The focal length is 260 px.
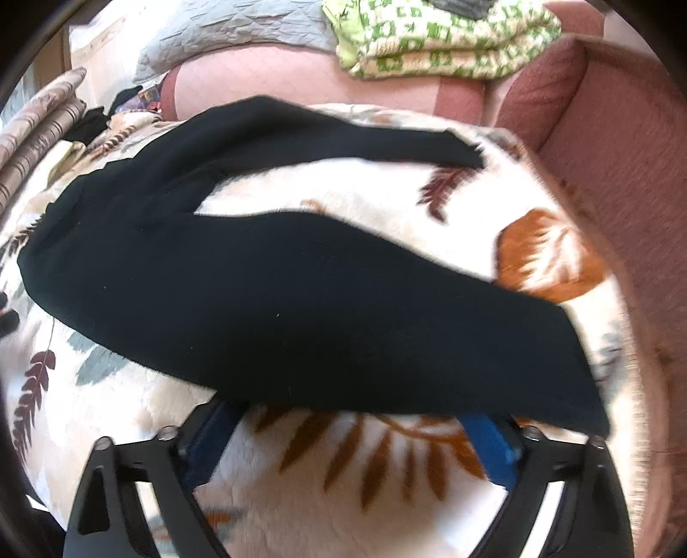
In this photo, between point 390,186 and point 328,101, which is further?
point 328,101

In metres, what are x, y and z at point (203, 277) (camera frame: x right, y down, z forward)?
(-0.078, -0.014, 0.131)

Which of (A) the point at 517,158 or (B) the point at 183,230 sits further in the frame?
(A) the point at 517,158

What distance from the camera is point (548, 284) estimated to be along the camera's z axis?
6.50 inches

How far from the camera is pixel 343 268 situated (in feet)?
0.439

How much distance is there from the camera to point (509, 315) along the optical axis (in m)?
0.130

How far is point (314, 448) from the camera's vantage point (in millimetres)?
102

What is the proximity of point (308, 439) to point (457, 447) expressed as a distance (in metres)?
0.069

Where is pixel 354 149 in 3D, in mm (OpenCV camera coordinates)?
(9, -164, 248)

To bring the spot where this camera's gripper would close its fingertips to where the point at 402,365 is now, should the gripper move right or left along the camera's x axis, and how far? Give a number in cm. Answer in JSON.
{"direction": "right", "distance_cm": 2.3}

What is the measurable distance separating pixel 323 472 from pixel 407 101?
575 mm

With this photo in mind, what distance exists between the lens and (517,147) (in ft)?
1.115

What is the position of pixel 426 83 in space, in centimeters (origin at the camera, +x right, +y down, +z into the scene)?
(15.6, -42.5, 36.3)

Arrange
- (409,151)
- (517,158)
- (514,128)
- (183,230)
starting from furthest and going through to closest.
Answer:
(514,128)
(517,158)
(409,151)
(183,230)

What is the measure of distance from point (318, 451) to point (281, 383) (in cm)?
3.4

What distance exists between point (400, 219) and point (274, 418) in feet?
0.524

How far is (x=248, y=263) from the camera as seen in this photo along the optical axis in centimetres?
13.5

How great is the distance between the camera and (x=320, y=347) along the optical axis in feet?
0.371

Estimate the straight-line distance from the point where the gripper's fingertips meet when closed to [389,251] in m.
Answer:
0.072

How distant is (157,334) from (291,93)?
546 millimetres

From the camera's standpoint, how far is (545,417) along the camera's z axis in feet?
0.322

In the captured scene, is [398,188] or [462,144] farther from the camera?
[462,144]

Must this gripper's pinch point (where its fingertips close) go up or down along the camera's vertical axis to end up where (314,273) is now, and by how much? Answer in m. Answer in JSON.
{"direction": "up", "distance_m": 0.051}

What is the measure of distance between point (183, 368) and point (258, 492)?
0.224 feet

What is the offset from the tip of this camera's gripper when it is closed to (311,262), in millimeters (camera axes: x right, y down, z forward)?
(-18, -57, 6)

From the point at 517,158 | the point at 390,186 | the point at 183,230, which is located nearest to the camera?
the point at 183,230

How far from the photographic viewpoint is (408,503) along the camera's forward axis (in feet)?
0.287
